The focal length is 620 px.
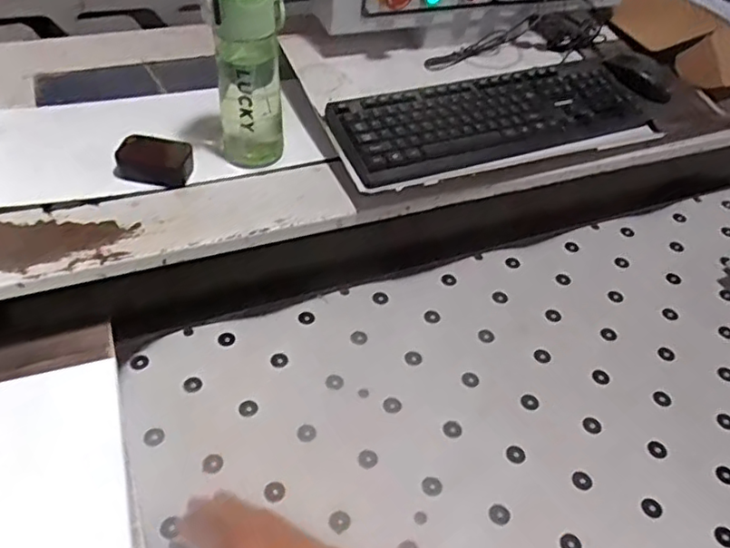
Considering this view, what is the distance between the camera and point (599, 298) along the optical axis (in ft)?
2.651

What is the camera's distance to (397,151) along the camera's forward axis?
731 millimetres

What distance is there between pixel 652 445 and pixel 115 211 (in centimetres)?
64.6

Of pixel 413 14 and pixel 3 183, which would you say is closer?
pixel 3 183

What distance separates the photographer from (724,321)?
80.8 cm

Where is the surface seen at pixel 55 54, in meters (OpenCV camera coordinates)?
(-0.454, -0.322, 0.909)

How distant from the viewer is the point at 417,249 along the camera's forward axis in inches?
41.73

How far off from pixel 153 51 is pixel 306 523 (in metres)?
0.690

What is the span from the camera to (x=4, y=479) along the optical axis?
1.957 ft

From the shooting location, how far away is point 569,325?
0.782m

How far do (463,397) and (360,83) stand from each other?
43.2 cm

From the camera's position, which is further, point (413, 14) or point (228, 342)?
point (413, 14)

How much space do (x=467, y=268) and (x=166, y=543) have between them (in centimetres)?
49.2

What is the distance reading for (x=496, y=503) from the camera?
619 mm

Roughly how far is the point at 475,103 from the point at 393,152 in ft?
0.485

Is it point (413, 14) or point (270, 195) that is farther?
point (413, 14)

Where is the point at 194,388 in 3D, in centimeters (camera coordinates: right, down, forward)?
(-18.8, 12.6, 68.1)

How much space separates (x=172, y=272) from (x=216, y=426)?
1.062ft

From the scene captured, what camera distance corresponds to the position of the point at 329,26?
0.794m

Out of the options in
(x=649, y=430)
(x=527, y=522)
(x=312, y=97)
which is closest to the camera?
(x=527, y=522)

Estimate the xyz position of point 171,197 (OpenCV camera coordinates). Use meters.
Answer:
(-0.222, -0.088, 0.712)

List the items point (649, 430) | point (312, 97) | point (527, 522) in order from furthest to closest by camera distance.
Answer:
point (312, 97), point (649, 430), point (527, 522)

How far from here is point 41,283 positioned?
2.033ft
